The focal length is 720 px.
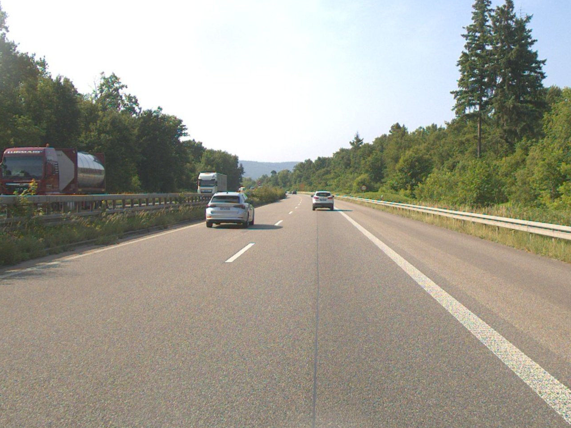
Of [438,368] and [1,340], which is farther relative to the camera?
[1,340]

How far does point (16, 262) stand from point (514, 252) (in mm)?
12258

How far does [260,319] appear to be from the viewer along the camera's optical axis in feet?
29.4

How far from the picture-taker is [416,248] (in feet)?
66.5

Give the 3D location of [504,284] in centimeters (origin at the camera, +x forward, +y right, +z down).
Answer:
(1235, 380, 118)

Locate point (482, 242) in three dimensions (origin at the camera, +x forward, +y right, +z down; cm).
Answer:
(2319, 642, 89)

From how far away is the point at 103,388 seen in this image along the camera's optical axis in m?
5.95

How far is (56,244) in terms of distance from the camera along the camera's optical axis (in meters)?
18.6

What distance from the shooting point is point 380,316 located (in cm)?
916

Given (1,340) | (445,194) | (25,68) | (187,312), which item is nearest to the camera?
(1,340)

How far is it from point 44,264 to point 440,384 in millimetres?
12232

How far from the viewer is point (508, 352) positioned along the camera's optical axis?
705 cm

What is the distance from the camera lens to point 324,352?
7.12m

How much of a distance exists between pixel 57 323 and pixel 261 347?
114 inches

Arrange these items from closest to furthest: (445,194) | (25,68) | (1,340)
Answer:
(1,340) < (445,194) < (25,68)

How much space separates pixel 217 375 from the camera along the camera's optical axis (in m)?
6.26

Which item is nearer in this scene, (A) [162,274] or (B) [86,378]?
(B) [86,378]

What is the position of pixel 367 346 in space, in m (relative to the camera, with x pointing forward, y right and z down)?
(7.37, 0.84, 1.29)

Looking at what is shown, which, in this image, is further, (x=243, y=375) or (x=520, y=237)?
(x=520, y=237)

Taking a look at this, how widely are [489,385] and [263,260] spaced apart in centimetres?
1109

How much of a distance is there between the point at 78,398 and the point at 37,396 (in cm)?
34

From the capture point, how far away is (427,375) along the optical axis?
621cm

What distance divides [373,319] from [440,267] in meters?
6.70
